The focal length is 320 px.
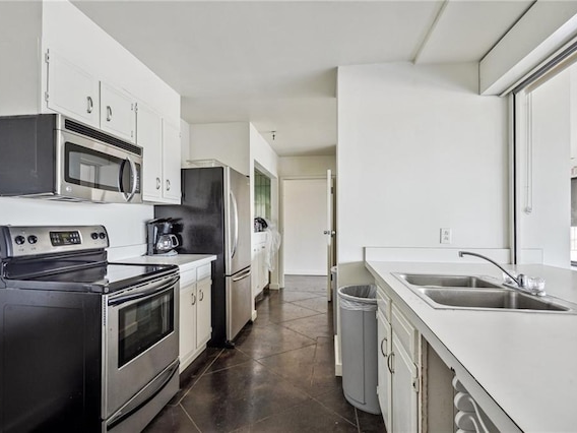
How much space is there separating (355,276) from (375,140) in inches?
42.6

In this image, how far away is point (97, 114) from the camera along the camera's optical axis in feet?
6.33

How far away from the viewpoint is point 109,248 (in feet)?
7.90

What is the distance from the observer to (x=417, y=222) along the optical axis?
99.6 inches

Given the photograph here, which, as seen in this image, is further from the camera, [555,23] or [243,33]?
[243,33]

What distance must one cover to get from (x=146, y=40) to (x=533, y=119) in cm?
276

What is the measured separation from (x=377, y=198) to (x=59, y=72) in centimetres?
219

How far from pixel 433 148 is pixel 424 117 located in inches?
10.0

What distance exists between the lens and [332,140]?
16.8 ft

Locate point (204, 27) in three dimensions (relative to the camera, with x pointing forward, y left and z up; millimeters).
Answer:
(2051, 539, 1208)

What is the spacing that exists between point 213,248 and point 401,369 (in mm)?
2100

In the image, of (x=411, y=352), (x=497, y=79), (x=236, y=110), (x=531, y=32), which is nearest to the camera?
(x=411, y=352)

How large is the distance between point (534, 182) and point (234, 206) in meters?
2.47

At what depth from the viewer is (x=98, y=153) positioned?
1813 mm

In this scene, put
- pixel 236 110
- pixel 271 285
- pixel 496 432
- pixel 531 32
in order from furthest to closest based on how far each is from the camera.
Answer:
1. pixel 271 285
2. pixel 236 110
3. pixel 531 32
4. pixel 496 432

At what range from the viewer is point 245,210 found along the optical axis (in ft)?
11.9

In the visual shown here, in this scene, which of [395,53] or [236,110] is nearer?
[395,53]

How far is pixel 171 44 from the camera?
2.23 m

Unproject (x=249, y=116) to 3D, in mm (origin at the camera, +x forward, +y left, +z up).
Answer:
(3849, 472, 1198)

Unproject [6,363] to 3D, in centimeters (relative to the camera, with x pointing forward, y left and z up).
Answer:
(156, 140, -73)

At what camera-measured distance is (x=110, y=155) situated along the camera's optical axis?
191cm

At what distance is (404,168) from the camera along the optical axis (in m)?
2.54
